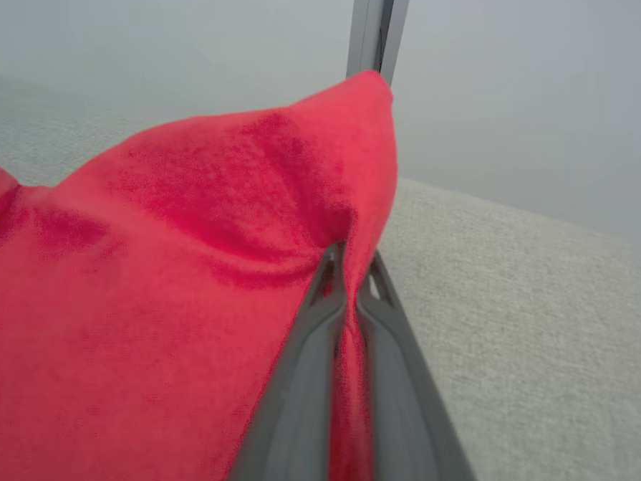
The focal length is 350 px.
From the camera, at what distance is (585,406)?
135mm

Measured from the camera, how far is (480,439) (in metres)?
0.12

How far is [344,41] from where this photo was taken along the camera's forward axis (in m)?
0.44

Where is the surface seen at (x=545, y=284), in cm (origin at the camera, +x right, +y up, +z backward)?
(12.6, -2.5, -18.5)

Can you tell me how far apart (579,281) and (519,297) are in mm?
50

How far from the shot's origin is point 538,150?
1.427 ft

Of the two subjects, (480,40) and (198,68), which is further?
(198,68)

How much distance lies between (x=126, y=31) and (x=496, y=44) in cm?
52.8

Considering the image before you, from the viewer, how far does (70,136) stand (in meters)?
0.24

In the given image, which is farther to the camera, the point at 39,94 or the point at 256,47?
the point at 256,47

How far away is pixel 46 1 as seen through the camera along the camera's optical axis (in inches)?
21.88

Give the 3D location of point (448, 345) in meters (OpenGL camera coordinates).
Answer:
(0.056, -0.046, -0.149)

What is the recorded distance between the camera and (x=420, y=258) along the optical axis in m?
0.19

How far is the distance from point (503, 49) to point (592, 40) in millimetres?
91

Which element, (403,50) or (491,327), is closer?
(491,327)

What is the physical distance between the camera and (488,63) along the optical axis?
1.289 ft

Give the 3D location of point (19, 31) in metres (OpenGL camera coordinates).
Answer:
(-0.514, 0.358, -0.614)

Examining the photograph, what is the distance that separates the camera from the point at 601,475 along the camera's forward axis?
0.384ft

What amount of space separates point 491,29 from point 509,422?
0.41m

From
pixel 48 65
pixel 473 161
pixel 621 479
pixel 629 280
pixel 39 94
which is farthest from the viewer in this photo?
pixel 48 65

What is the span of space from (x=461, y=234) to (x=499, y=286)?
43 mm

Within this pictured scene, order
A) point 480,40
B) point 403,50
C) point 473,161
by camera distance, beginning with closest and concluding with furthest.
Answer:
point 480,40
point 403,50
point 473,161

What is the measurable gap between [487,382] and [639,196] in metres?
0.47
